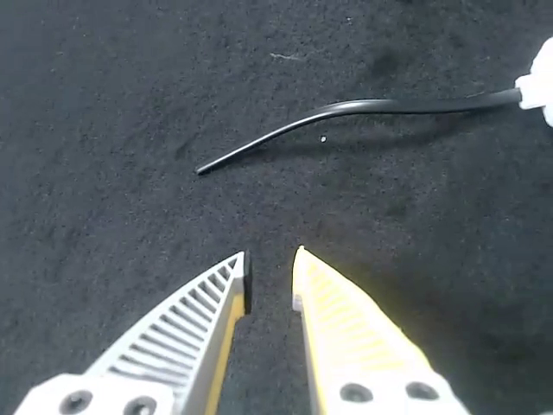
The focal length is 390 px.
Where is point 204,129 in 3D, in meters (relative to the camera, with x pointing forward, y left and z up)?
(0.185, 0.030, 0.034)

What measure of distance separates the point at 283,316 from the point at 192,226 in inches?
2.21

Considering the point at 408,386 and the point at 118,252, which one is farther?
the point at 118,252

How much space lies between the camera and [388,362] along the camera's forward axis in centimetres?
8.3

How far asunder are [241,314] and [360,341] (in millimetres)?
39

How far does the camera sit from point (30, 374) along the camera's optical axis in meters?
0.177

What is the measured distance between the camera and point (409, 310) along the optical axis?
0.142 meters

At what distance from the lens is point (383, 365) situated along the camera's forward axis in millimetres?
82

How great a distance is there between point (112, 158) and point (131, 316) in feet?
0.252

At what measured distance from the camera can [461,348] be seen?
135mm

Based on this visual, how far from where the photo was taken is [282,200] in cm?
16.6

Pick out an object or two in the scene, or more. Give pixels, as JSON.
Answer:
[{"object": "loose wire", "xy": [346, 113]}]

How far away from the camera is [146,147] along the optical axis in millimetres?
191

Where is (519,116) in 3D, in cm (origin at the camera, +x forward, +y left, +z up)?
(14.8, -9.5, 3.2)

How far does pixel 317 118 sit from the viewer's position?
0.549 feet

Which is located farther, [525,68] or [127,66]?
[127,66]

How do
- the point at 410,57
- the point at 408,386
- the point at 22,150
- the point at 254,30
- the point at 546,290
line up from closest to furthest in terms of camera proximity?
the point at 408,386 < the point at 546,290 < the point at 410,57 < the point at 254,30 < the point at 22,150

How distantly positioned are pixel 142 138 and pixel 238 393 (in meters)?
0.123
